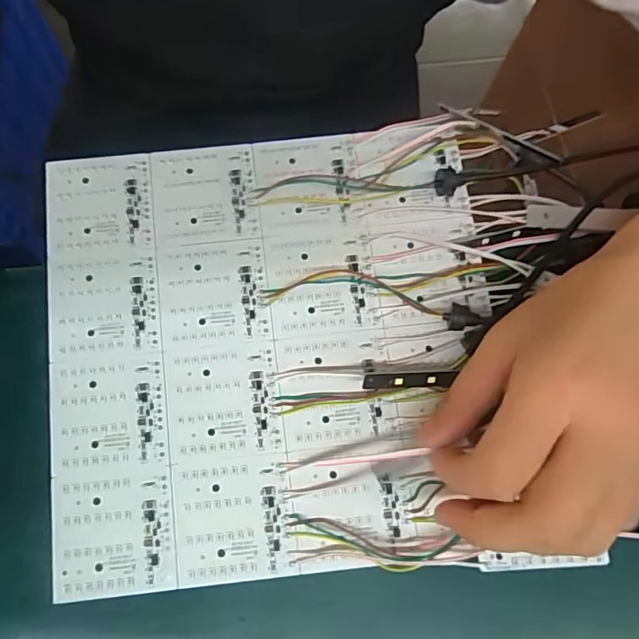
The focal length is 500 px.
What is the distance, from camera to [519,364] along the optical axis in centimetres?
19.1

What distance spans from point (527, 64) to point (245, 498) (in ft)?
2.394

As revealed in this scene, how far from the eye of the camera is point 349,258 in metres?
0.273

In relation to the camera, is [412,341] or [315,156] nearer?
[412,341]

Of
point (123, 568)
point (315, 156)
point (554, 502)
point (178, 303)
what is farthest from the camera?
point (315, 156)

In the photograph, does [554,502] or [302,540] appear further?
[302,540]

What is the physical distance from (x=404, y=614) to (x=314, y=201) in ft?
0.701

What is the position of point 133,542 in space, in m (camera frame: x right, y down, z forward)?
(-0.087, 0.105, 0.218)

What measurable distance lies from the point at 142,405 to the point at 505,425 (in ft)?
0.539

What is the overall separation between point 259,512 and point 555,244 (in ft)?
0.654

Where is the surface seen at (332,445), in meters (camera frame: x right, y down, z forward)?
(0.006, 0.063, 0.243)

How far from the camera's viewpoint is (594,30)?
2.302 feet

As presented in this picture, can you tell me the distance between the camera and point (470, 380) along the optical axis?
21.9 cm

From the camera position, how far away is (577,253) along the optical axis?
0.272 m

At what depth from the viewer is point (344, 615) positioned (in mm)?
222

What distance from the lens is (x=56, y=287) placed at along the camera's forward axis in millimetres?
253

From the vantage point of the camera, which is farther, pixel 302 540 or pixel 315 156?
pixel 315 156

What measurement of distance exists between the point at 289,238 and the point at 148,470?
0.462 ft

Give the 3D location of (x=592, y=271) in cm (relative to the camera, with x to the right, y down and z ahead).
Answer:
(10.8, -1.8, 21.3)

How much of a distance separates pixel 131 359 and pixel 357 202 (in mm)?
148

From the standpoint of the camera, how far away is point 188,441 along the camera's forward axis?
0.236 m

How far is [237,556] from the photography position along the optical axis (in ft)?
0.727

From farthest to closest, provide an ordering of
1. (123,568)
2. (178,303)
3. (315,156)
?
1. (315,156)
2. (178,303)
3. (123,568)
